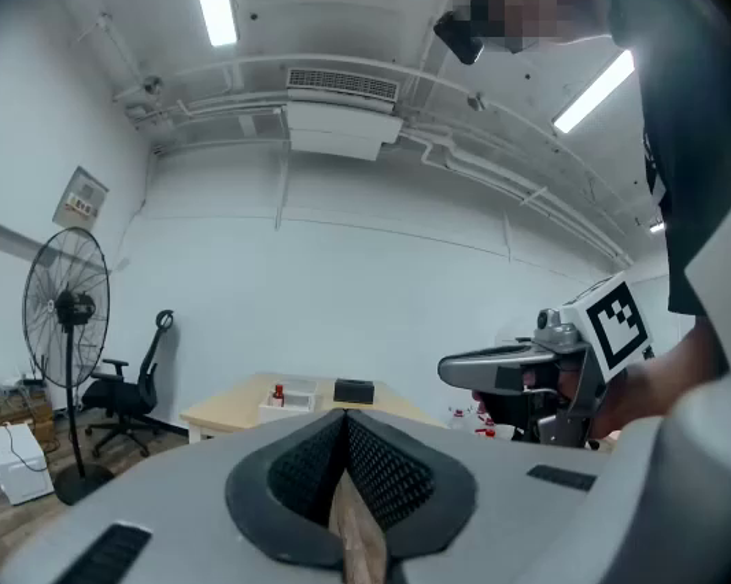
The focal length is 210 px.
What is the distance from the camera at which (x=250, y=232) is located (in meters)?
1.685

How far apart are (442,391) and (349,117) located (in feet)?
8.176

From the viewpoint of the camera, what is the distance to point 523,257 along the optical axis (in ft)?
7.472

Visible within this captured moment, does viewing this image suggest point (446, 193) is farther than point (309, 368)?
Yes

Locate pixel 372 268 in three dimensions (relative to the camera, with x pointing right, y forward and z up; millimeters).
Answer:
(62, 1834, 214)

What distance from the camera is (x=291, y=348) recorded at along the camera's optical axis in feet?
5.085

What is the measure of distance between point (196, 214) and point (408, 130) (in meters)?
2.126

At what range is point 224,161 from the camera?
1787 mm

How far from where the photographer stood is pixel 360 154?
1828 millimetres

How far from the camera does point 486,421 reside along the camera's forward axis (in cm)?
137.5

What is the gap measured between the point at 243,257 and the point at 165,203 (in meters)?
1.247

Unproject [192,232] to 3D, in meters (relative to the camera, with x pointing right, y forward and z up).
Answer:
(-1.632, 1.569, 0.607)

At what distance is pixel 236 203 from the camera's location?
1.717 m

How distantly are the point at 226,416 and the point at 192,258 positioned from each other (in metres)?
1.654

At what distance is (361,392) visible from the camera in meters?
0.940

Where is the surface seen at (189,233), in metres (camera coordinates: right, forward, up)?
(-1.660, 1.561, 0.595)

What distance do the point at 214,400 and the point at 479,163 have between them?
259.7 cm

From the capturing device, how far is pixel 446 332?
1848 mm

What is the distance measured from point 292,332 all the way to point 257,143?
80.79 inches

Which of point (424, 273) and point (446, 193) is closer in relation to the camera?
point (424, 273)

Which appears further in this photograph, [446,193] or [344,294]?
[446,193]
